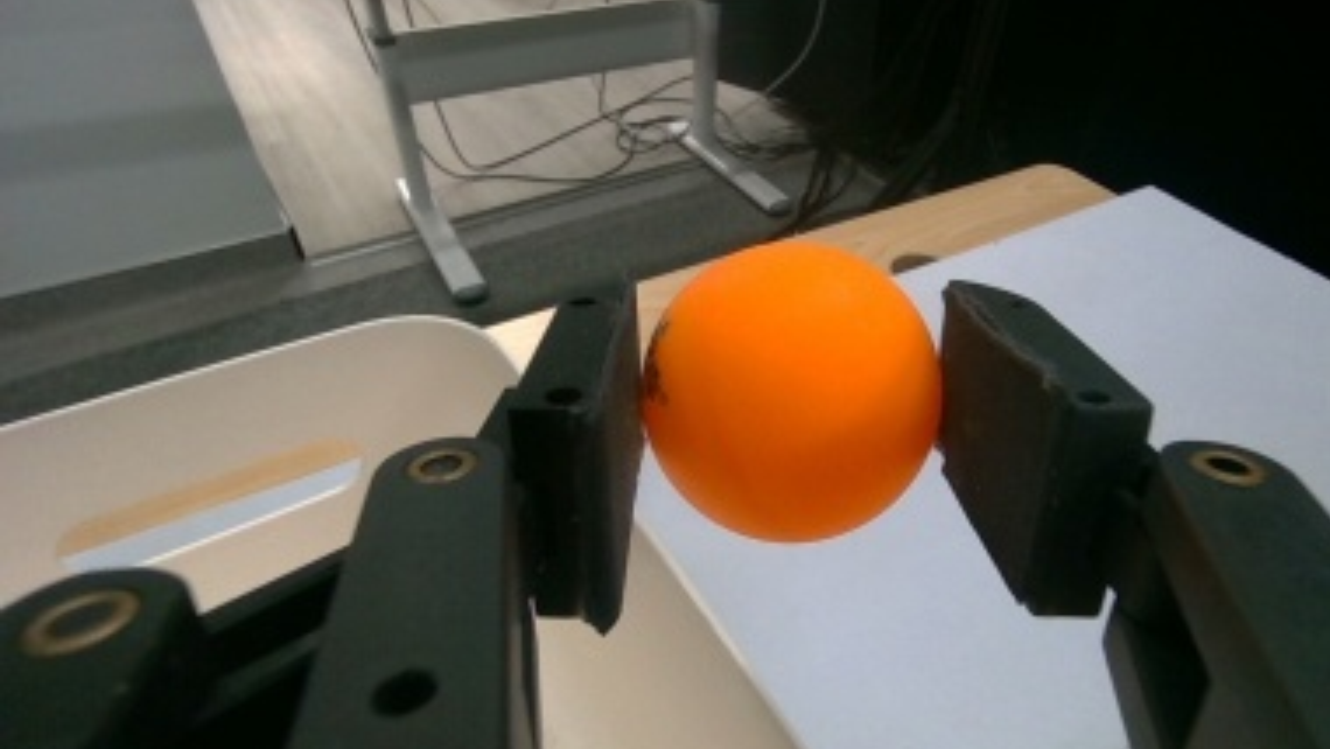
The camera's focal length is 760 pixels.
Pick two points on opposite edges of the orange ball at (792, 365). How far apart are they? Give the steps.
Real size: about 4.6 cm
Edges: (792, 243), (792, 540)
Size in pixels = 540 - 243 = 297 px
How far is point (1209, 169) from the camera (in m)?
1.299
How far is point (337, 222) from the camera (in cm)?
176.5
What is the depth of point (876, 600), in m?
0.343
